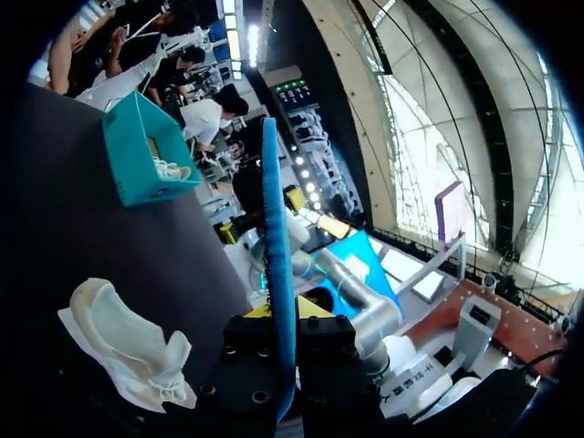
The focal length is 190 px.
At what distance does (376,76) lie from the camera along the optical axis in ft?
12.093

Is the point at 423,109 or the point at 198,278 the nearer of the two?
the point at 198,278

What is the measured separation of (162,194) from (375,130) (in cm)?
568.5

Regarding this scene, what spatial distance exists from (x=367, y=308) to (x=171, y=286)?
564 millimetres

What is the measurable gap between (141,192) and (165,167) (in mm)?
167

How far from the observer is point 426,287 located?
2.383 m

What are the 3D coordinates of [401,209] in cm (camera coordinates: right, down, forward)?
(337.3, -42.4, 512.5)

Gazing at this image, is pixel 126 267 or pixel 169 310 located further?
pixel 169 310

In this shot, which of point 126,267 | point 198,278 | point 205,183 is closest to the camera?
point 126,267

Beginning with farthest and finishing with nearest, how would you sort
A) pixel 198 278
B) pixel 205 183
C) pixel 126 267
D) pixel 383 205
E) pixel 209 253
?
pixel 383 205 > pixel 205 183 > pixel 209 253 > pixel 198 278 > pixel 126 267

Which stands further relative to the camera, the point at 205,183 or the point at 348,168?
the point at 348,168

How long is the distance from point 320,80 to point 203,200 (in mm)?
5302

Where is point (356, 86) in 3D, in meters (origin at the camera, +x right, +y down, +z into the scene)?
(1.848, -3.831, 4.160)

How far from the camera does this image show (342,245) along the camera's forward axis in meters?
1.746

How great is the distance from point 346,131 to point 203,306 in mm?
6140

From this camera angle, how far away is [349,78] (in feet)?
13.292

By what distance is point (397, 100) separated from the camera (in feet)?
12.139

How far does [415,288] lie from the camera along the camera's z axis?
252.0cm

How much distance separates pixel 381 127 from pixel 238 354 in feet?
19.340

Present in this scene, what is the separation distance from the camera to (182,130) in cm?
118.3

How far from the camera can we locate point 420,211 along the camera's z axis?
4491 millimetres

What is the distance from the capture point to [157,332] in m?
0.195

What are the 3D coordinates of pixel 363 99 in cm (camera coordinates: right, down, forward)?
(207.0, -347.9, 434.2)
